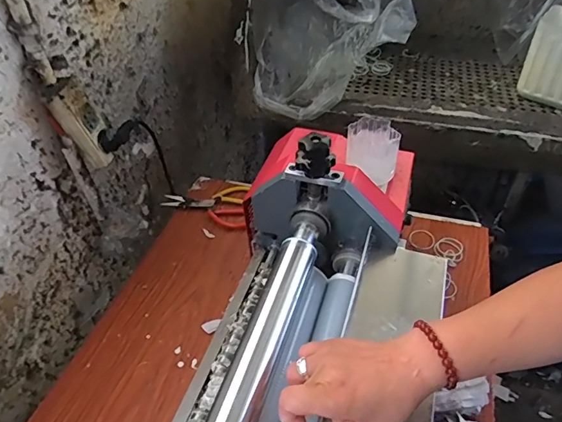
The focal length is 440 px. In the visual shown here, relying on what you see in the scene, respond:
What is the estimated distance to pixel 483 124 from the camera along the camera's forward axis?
952 millimetres

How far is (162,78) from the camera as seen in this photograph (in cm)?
100.9

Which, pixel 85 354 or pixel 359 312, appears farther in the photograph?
pixel 85 354

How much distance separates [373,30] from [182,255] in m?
0.604

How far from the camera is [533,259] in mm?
1240

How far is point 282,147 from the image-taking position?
0.756 meters

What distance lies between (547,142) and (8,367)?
108.0 cm

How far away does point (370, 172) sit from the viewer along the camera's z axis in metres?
0.649

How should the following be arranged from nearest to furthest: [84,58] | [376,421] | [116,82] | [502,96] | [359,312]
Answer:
1. [376,421]
2. [359,312]
3. [84,58]
4. [116,82]
5. [502,96]

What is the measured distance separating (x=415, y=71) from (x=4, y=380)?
1096 millimetres

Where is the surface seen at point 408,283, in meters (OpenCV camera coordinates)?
(0.154, 0.087, 0.517)

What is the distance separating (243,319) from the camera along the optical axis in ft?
1.742

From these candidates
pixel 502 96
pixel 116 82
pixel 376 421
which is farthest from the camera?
pixel 502 96

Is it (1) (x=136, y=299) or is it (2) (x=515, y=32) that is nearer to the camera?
(1) (x=136, y=299)

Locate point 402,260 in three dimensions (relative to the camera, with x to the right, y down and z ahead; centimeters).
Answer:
(15.3, 6.2, 54.2)

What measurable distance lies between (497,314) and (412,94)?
2.629 ft

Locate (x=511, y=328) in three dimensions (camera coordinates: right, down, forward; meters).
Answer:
(0.198, 0.101, 0.360)

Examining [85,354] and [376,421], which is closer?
[376,421]

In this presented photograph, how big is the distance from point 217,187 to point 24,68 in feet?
1.309

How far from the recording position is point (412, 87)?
1.083 metres

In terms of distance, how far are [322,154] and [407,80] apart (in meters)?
0.725

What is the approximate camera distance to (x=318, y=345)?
1.335 feet

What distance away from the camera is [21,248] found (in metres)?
0.706
